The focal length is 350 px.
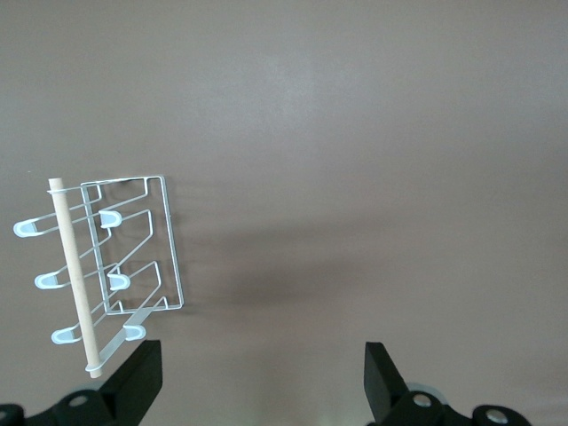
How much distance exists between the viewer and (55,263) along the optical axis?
0.582 meters

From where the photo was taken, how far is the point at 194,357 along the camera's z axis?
2.032 feet

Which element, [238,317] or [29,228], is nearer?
[29,228]

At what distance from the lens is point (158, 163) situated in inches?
21.69

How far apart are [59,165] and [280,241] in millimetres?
378

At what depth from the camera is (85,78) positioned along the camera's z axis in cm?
52.4

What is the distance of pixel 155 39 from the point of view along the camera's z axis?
1.689 feet

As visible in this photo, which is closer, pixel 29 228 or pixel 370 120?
pixel 29 228

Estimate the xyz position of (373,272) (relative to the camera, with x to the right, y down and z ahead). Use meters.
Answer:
(0.149, 0.096, 0.592)

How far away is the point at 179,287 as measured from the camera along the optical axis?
1.939 ft

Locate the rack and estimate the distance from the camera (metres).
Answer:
(133, 257), 0.580 metres

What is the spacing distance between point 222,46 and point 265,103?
105mm

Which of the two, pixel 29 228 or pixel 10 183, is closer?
pixel 29 228

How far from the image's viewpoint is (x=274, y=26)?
51.3 centimetres

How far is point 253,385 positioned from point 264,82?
0.530 meters

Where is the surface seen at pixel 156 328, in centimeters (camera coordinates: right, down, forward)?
(-23.1, 19.9, 60.8)

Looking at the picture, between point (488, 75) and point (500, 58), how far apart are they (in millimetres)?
31

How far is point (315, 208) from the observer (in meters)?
0.568
